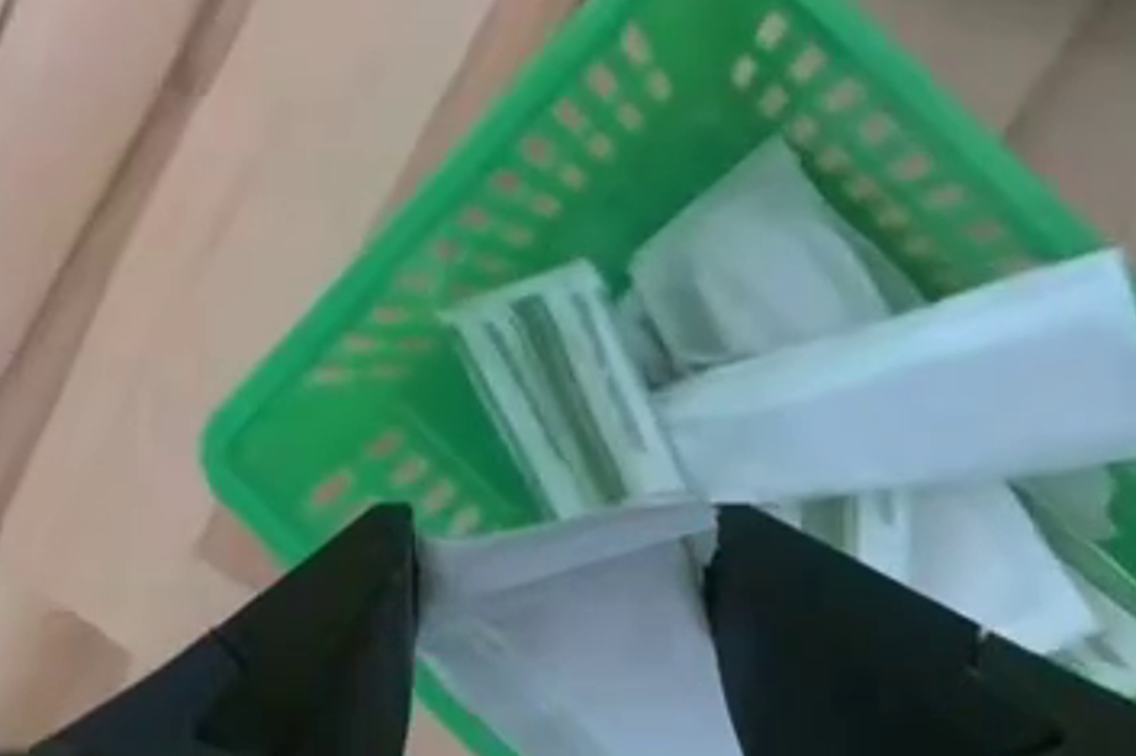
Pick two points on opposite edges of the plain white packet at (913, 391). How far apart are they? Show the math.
Real size ~ 2.6 cm
Opposite edges: (894, 317), (939, 485)
Size in the image = sqrt((939 - 894)**2 + (485 - 317)**2) = 174 px
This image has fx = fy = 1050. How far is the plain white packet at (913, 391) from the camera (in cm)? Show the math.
Depth = focal length * real size / size in the image = 1050 * 2.6 / 174 = 15.7 cm
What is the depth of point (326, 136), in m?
0.208
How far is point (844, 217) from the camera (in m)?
0.182
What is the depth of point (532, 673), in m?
0.125
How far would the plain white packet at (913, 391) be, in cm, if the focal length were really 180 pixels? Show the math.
Depth = focal length * real size / size in the image = 180 * 2.6 / 174 = 2.7 cm
